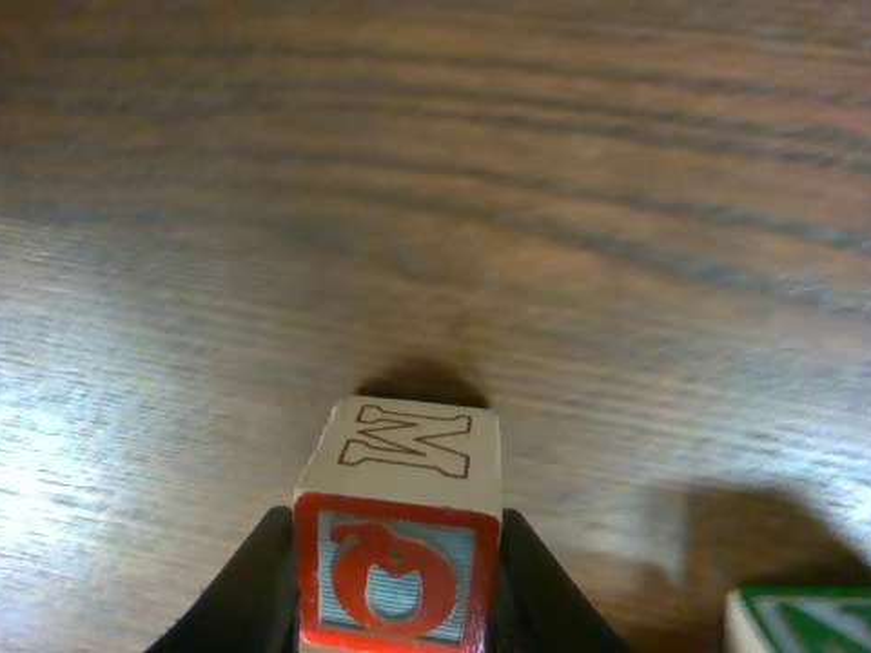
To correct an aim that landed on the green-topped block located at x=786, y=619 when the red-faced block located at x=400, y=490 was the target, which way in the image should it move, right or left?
left
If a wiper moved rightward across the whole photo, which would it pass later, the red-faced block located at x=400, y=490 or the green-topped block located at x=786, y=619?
the green-topped block
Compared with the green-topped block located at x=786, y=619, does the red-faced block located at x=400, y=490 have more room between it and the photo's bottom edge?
yes
